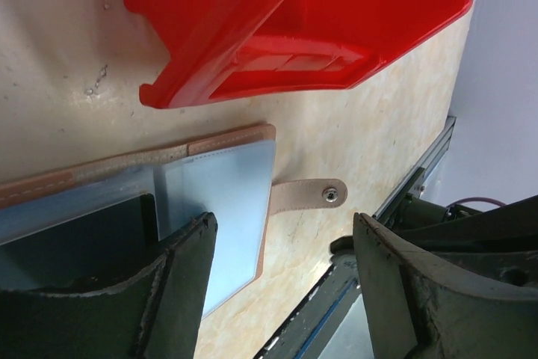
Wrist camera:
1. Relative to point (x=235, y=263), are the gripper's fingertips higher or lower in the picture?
higher
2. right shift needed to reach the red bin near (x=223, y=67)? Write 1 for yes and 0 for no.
0
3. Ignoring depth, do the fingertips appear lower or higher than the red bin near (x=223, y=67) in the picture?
lower
